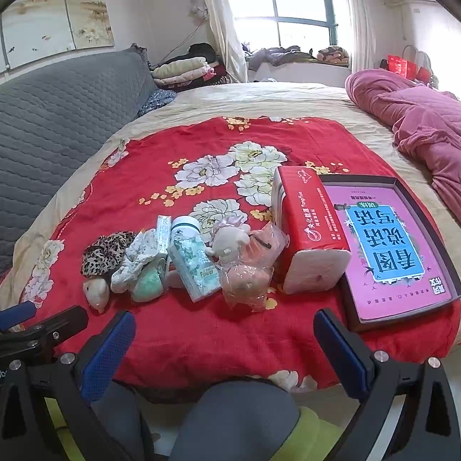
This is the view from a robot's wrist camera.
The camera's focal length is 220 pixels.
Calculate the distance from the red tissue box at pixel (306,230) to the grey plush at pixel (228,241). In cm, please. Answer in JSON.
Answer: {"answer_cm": 9.7}
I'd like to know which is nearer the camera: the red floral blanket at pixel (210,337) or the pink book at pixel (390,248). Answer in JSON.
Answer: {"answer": "red floral blanket"}
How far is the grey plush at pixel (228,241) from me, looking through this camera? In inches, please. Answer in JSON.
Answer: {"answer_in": 10.7}
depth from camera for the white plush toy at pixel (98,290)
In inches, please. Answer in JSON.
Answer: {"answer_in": 10.5}
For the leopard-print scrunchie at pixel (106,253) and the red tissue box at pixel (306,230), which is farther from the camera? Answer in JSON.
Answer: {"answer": "leopard-print scrunchie"}
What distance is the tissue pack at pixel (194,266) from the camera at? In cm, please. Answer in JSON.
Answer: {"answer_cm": 25.6}
